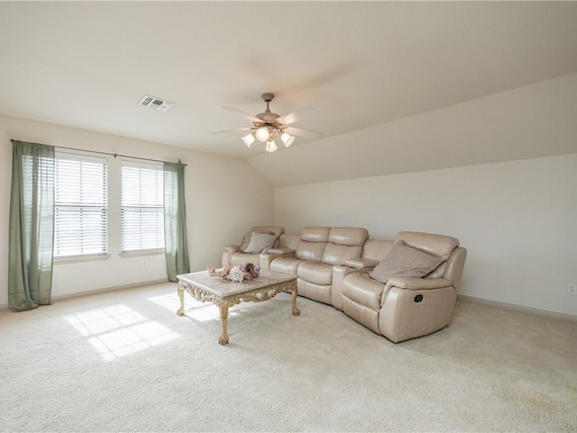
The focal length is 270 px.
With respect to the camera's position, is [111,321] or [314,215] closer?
[111,321]

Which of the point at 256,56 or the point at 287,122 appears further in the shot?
the point at 287,122

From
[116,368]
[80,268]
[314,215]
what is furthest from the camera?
[314,215]

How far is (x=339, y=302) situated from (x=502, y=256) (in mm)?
2342

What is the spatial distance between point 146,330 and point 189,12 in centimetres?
290

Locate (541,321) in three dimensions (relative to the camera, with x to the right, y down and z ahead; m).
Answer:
(2.93, 1.23, 3.27)

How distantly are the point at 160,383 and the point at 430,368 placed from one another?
6.87 feet

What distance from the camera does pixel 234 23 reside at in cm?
184

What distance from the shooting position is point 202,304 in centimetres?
365

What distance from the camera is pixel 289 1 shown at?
166cm

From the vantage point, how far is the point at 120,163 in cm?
433

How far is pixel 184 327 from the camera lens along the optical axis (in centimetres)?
294

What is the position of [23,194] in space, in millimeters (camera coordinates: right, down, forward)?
(-3460, -291, 3423)

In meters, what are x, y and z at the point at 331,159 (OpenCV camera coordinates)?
(0.77, -1.04, 5.01)

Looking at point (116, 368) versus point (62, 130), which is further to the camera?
point (62, 130)

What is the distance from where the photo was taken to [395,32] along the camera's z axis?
197cm

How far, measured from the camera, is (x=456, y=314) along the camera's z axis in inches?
137

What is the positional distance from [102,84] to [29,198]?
208 cm

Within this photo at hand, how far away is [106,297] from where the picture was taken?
12.8 feet

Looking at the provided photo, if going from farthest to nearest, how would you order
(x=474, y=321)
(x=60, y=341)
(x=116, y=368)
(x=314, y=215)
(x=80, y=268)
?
(x=314, y=215)
(x=80, y=268)
(x=474, y=321)
(x=60, y=341)
(x=116, y=368)

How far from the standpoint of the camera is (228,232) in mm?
5831

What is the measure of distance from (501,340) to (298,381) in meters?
2.17

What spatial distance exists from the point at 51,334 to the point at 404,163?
5.10 m
